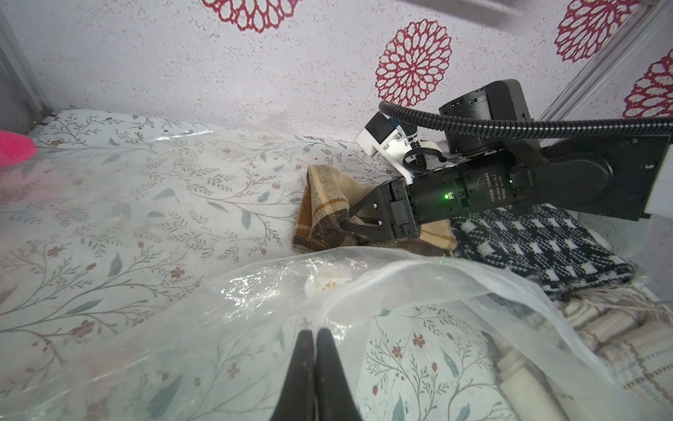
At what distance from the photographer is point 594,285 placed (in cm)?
36.0

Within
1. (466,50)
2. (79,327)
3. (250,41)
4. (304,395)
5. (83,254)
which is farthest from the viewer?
(466,50)

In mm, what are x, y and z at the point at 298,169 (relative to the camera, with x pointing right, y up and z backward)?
(-44, 70, -462)

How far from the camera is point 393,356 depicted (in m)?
0.268

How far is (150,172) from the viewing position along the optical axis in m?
0.376

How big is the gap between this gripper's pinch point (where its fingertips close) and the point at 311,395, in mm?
29

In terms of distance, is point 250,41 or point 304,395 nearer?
point 304,395

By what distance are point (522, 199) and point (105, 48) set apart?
64.8cm

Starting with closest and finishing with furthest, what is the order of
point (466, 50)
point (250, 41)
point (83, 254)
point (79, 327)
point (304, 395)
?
1. point (304, 395)
2. point (79, 327)
3. point (83, 254)
4. point (250, 41)
5. point (466, 50)

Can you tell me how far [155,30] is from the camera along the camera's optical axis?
1.340 ft

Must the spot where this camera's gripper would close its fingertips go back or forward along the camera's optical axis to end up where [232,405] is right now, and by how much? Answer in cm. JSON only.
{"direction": "forward", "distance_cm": 11.7}

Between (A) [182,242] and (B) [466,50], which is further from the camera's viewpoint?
(B) [466,50]

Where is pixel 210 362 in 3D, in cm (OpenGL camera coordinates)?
(-10.8, -14.1, -23.0)

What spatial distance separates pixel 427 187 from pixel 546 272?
25.5cm

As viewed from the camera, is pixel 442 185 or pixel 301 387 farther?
pixel 442 185

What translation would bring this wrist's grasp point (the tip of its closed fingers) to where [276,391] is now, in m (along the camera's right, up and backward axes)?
(-0.043, -0.114, -0.130)

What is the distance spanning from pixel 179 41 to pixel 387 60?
1.325ft

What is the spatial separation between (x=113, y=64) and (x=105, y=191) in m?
0.253

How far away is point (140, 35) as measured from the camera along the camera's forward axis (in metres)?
0.409

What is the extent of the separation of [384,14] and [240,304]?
527mm

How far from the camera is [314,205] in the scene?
11.54 inches

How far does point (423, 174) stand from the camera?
0.853ft

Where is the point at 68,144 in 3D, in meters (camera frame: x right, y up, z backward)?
(-0.407, 0.097, -0.379)

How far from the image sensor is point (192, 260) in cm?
29.6

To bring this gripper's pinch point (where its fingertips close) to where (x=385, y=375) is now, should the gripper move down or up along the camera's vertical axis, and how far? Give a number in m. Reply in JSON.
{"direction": "down", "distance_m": 0.120}

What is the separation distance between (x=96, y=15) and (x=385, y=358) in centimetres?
64.2

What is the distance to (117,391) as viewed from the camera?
0.202 metres
